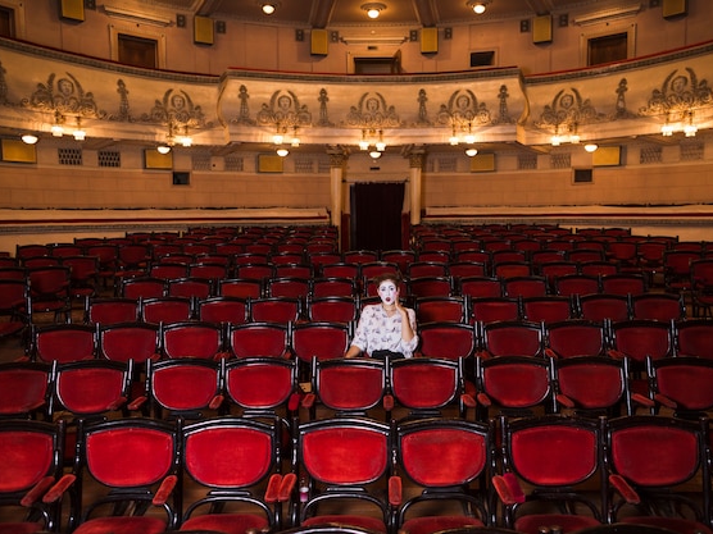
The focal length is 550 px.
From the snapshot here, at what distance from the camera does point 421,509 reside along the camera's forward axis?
3.44 m

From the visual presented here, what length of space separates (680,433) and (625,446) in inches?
11.1

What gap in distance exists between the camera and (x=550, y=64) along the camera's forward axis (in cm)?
1800

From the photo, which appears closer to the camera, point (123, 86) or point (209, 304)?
point (209, 304)

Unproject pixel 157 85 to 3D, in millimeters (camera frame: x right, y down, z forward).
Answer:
(-5405, -4943, 15081)

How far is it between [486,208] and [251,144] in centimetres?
774

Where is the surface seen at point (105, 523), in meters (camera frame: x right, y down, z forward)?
(-1.25, 1.28, 2.77)

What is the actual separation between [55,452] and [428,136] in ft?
46.2

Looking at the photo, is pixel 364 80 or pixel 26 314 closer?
pixel 26 314

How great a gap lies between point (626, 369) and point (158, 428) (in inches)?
119

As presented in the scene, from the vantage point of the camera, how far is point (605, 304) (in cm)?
566

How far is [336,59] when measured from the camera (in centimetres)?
1932

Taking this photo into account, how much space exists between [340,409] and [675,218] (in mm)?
12327

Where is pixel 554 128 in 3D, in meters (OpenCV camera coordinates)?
(5.52, -3.86, 15.15)

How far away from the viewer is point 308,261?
8.99m

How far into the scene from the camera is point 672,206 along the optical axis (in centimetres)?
1359

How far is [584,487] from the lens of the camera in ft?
11.9

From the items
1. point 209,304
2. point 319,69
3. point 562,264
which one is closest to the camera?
point 209,304

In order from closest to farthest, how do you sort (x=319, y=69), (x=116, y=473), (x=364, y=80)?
1. (x=116, y=473)
2. (x=364, y=80)
3. (x=319, y=69)

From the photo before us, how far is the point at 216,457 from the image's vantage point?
289 centimetres

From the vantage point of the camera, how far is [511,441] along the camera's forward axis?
2844mm

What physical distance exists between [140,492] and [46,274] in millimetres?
5419

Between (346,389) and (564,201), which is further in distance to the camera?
(564,201)
